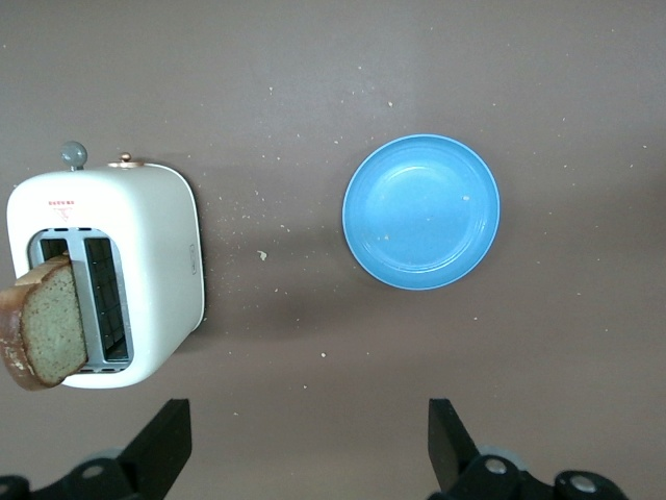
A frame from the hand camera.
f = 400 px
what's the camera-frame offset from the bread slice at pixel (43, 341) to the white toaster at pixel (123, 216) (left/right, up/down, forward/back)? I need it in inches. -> 2.2 inches right, 4.4 inches up, 1.0 inches forward
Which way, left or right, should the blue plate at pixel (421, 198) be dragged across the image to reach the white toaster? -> left
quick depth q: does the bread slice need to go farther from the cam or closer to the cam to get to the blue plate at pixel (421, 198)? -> farther
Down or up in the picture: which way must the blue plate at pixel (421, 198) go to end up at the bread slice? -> down
